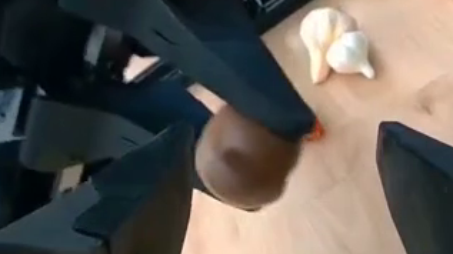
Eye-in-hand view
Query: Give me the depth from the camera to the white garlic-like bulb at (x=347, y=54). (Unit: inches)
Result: 15 inches.
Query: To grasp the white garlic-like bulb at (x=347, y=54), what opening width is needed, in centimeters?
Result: 3 centimeters.
